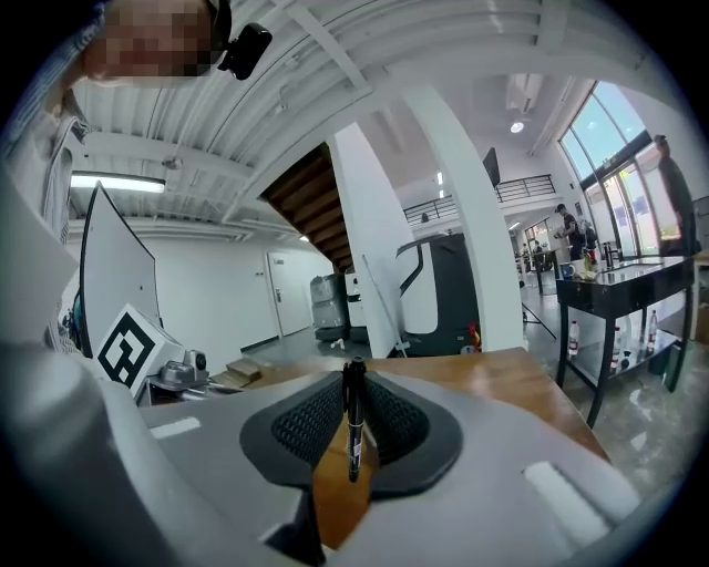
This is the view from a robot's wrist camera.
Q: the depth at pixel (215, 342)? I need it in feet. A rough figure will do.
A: 7
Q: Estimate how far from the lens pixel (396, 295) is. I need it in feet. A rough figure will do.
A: 5
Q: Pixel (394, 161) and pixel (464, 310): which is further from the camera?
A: pixel (394, 161)
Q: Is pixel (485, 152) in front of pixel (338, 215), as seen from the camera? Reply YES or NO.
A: NO
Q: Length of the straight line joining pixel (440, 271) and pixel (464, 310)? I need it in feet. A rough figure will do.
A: 1
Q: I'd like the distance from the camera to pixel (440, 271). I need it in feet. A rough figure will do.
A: 4
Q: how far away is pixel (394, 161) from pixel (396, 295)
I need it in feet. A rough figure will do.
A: 16
